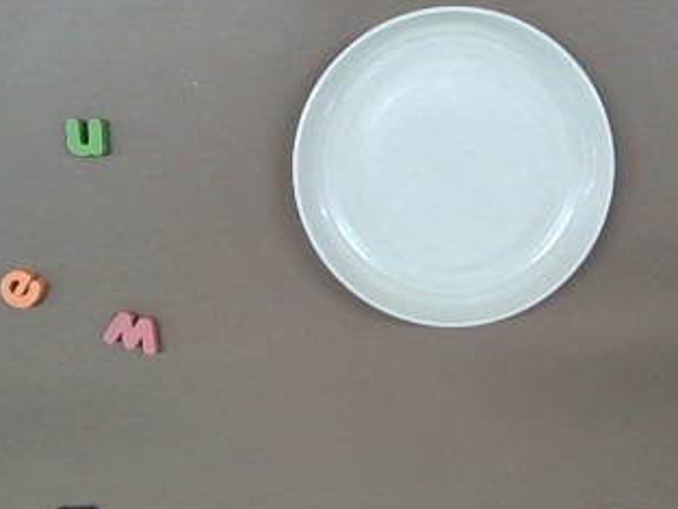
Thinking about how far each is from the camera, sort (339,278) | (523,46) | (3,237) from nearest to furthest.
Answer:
(523,46)
(339,278)
(3,237)

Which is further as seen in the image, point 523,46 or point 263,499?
point 263,499

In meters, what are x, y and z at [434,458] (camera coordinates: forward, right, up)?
(0.576, 0.066, -0.139)

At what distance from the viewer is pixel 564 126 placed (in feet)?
1.679

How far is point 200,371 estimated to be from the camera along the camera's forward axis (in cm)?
58.0

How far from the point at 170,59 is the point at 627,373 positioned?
1.190ft

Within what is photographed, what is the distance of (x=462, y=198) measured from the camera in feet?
1.751

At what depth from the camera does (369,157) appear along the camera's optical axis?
21.00 inches

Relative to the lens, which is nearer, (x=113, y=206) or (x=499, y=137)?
(x=499, y=137)

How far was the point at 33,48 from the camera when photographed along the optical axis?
21.51 inches

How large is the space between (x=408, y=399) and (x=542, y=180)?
6.79 inches

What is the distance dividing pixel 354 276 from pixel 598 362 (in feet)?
0.573

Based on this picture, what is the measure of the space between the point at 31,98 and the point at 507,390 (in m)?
0.366

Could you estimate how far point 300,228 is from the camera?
55.3 centimetres

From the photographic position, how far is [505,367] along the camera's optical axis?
0.558 m

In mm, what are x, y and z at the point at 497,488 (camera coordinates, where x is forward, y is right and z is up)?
(576, 110, -161)

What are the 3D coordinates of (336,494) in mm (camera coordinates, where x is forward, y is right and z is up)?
(588, 0, -166)

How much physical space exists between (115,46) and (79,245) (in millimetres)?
133

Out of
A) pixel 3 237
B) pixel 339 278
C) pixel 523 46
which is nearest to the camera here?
pixel 523 46

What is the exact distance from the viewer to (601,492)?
56.9 cm

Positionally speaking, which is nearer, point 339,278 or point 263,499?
point 339,278

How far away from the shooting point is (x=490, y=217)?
53.5 cm

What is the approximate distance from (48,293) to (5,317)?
35mm
